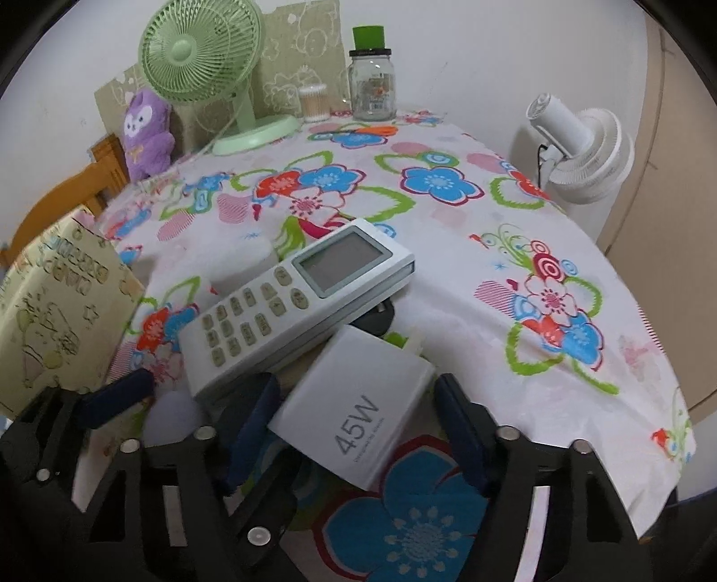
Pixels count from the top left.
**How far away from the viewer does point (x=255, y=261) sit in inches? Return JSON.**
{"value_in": 5.9}

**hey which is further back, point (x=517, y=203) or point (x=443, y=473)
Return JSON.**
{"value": "point (x=517, y=203)"}

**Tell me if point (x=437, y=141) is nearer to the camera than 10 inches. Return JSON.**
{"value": false}

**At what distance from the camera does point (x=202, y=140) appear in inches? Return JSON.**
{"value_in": 18.7}

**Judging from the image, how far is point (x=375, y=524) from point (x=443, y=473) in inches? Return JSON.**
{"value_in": 1.4}

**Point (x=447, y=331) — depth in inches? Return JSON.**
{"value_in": 5.6}

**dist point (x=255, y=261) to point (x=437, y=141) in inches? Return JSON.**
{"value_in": 12.6}

